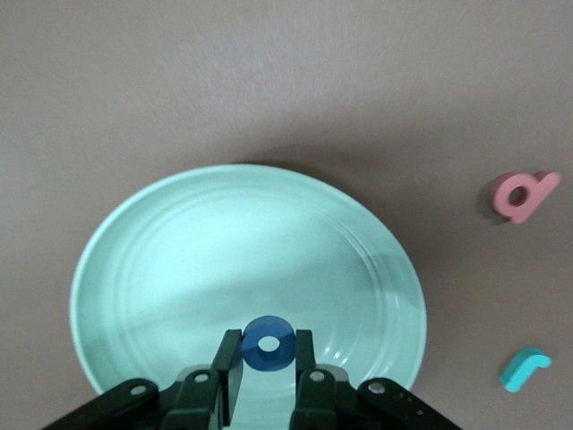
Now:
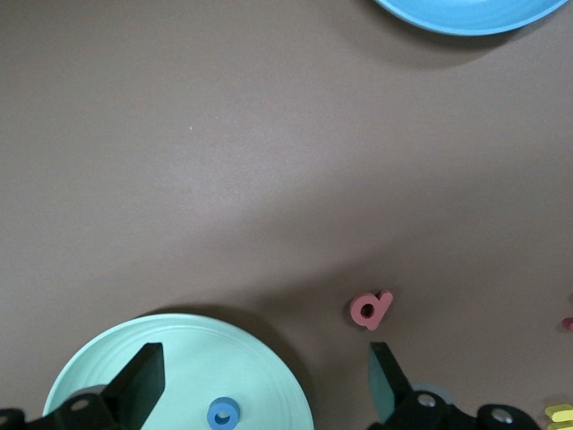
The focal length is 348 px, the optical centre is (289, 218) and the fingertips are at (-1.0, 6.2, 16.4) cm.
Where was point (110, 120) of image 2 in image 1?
out of view
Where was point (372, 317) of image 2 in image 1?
[523, 205]
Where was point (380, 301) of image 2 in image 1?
[541, 184]
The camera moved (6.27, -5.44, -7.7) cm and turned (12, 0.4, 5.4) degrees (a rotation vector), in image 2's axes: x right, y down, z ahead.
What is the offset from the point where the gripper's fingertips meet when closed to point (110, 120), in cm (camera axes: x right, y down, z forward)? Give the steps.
In image 1: out of view, so can't triangulate
Estimated depth ≈ 25.4 cm
Right of the camera ≈ -13.2 cm
Down from the camera ≈ -7.3 cm
From the fingertips = (right, down, depth) − fingertips = (-13.2, -7.3, 25.4) − (-1.0, 6.2, 16.4) = (-12.2, -13.5, 9.0) cm
Is that point where the fingertips would close? no
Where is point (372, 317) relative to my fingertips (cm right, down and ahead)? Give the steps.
In image 1: (523, 205)
Lens distortion: small
Without the rotation = (523, 205) rotated by (-12, -0.4, -5.4) degrees = (522, 256)
Disparity in x = 522 − 372 = 150 px
Pixels from centre = 522 − 289 = 233 px
Depth = (focal length × move right − pixels from centre × move ahead) ÷ disparity = (348 × 6.27 − 233 × (-7.7)) ÷ 150 = (2181.96 − (-1794.1)) ÷ 150 = 3976.06 ÷ 150 = 26.5 cm
Right of the camera = (x − centre x) × depth ÷ focal length = (372 − 289) × 26.5 ÷ 348 = 6.3 cm
Down from the camera = (y − centre y) × depth ÷ focal length = (317 − 218) × 26.5 ÷ 348 = 7.5 cm
From the fingertips = (right, down, depth) − fingertips = (6.3, 7.5, 26.5) − (-1.0, 6.2, 16.4) = (7.3, 1.3, 10.1) cm
Is that point where the fingertips would close? no
